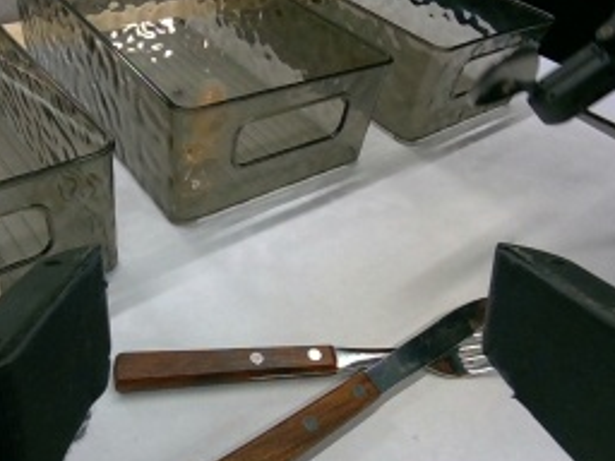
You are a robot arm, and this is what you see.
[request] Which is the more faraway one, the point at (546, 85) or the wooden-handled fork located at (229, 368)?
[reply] the point at (546, 85)
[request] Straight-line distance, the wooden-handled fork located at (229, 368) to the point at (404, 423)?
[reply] 80 mm
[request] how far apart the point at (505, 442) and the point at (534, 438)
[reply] 15 mm
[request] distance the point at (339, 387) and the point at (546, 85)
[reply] 200 mm
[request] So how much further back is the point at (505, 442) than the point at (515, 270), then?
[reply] 146 mm
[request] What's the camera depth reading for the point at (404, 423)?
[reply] 231 mm
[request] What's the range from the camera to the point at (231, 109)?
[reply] 259 mm
